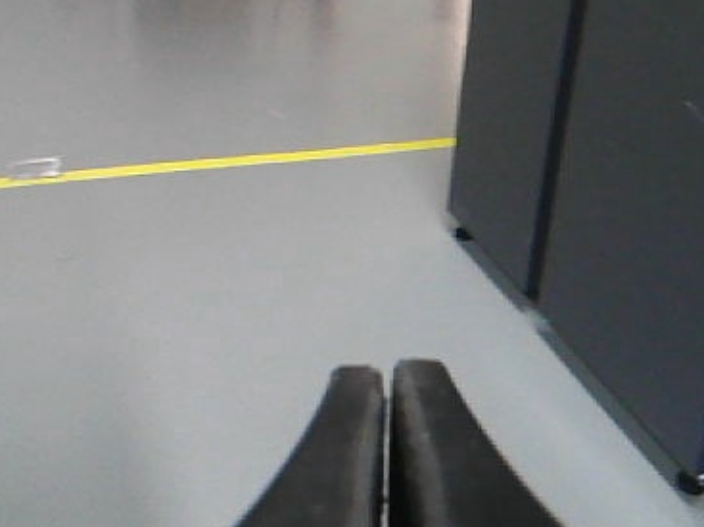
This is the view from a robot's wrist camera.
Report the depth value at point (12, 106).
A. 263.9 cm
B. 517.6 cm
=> A. 263.9 cm
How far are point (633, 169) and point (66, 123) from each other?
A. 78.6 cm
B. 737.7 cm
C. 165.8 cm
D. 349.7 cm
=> C. 165.8 cm
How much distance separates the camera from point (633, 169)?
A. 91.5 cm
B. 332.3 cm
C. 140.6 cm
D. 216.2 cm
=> C. 140.6 cm
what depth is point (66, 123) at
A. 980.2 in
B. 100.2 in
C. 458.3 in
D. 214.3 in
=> B. 100.2 in
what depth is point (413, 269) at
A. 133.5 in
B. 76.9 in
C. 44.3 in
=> B. 76.9 in
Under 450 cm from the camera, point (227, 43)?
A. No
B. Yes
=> B. Yes
